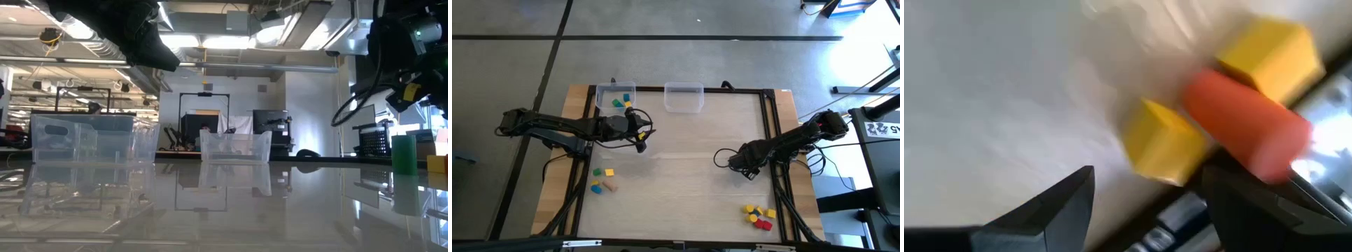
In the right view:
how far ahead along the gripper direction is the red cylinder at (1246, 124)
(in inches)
0.3 inches
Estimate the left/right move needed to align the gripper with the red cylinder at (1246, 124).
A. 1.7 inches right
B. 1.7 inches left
A.
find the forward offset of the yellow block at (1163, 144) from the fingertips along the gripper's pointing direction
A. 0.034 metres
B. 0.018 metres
B.
